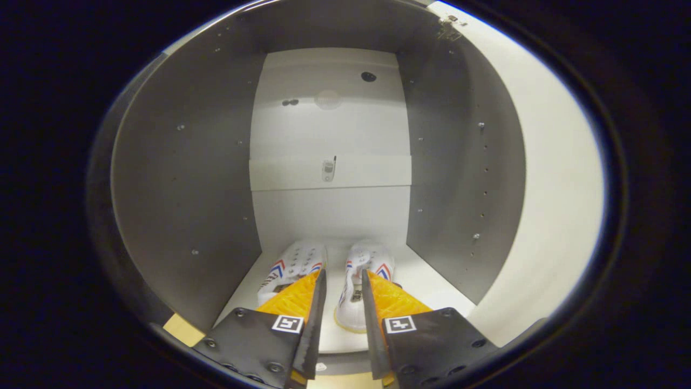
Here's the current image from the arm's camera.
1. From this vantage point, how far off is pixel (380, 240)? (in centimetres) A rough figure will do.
About 39 centimetres from the camera.
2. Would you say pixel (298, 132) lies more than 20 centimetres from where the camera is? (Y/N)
Y
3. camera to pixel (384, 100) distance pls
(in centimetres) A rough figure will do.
I'd estimate 33 centimetres.
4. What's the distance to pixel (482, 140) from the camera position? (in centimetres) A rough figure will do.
15 centimetres, roughly.
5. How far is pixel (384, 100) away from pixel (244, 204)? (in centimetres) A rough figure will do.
Close to 38 centimetres.
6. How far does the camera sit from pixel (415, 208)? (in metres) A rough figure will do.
Close to 0.35 metres.
